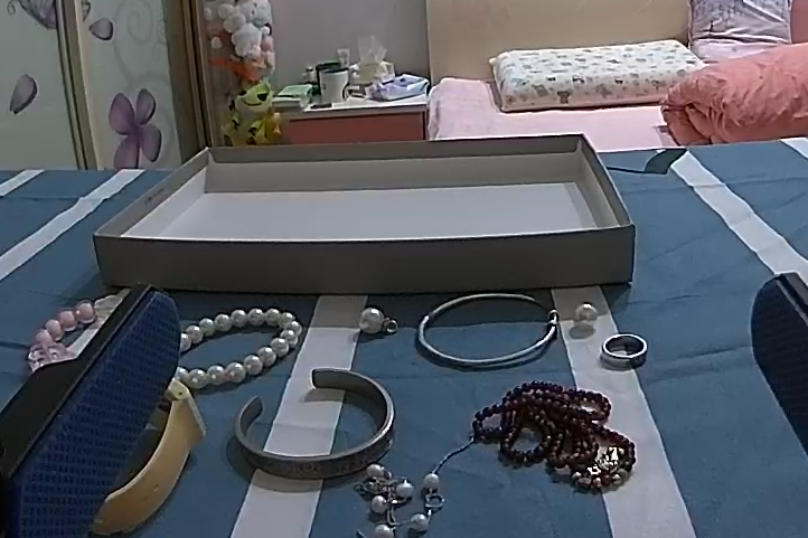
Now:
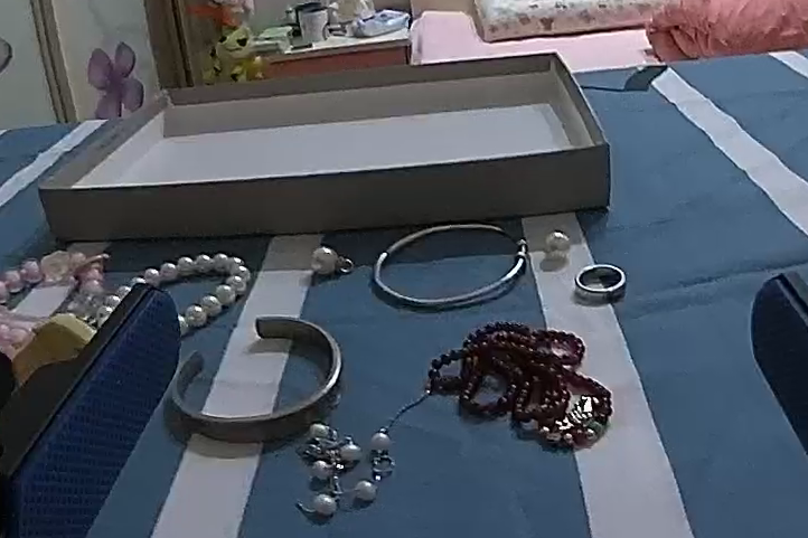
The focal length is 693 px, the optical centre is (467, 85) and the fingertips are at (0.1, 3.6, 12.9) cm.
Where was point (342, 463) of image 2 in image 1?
[397, 499]
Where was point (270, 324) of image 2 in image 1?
[324, 376]
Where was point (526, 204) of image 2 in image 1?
[555, 277]
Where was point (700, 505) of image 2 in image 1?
out of view
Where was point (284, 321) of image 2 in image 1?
[338, 373]
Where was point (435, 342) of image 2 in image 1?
[478, 398]
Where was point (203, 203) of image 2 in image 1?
[249, 259]
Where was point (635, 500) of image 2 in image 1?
[655, 535]
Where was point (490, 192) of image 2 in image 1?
[522, 265]
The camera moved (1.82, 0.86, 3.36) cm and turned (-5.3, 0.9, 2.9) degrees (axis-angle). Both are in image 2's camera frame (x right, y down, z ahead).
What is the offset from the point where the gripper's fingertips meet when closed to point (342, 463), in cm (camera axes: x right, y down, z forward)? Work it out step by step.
Same point in image 1: (397, 499)
Lens distortion: too large to triangulate
Depth ≈ 19.4 cm
Right of the camera ≈ -4.0 cm
Down from the camera ≈ 12.0 cm
From the fingertips = (right, down, depth) − fingertips = (-4.0, 12.0, 19.4) − (0.1, 3.6, 12.9) = (-4.1, 8.4, 6.5) cm
Between the fingers? no
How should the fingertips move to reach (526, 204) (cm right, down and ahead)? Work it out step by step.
Same point in image 1: (555, 277)
Lens distortion: too large to triangulate
Depth ≈ 34.7 cm
Right of the camera = (x − centre x) × depth / focal length = (526 − 467) × 34.7 / 693 = 3.0 cm
Down from the camera = (y − centre y) × depth / focal length = (204 − 85) × 34.7 / 693 = 6.0 cm
From the fingertips = (right, down, depth) − fingertips = (3.0, 6.0, 34.7) − (0.1, 3.6, 12.9) = (2.9, 2.4, 21.8) cm
Between the fingers? no
